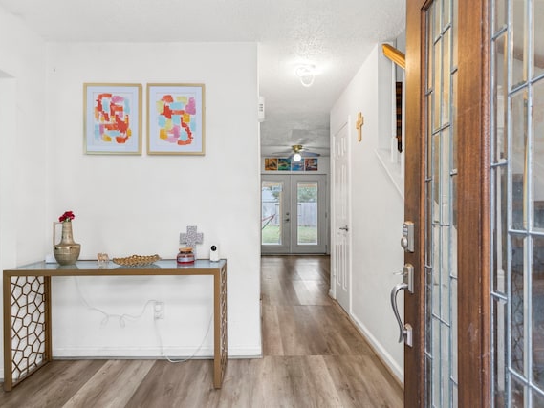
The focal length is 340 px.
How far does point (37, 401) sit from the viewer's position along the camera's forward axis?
6.67 feet

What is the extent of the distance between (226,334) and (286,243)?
5.95m

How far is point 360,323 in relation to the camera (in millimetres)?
3231

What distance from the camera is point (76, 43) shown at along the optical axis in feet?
8.77

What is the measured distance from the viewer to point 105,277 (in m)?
2.65

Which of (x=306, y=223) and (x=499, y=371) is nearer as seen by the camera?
(x=499, y=371)

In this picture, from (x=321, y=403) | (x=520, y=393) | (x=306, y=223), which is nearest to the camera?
(x=520, y=393)

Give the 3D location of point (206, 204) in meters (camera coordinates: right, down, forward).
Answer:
(-0.53, 0.00, 2.70)

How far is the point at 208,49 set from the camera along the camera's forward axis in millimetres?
2702

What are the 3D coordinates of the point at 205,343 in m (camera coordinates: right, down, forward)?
(-0.53, 1.10, 2.66)

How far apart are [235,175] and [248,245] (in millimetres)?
568

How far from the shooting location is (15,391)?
7.04 feet

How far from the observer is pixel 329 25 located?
2.46 metres

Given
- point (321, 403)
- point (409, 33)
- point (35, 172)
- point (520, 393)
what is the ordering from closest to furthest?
1. point (520, 393)
2. point (409, 33)
3. point (321, 403)
4. point (35, 172)

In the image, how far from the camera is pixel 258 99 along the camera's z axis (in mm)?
2748

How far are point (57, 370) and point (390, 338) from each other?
2451 millimetres

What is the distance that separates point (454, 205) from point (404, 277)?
36 centimetres

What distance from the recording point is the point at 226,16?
92.0 inches

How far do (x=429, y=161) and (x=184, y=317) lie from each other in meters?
2.23

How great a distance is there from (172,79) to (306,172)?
19.7 ft

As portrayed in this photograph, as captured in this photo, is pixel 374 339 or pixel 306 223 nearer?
pixel 374 339

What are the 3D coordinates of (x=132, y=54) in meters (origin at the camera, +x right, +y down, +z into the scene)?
(-1.12, -1.20, 2.69)

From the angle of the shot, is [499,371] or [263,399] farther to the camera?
[263,399]
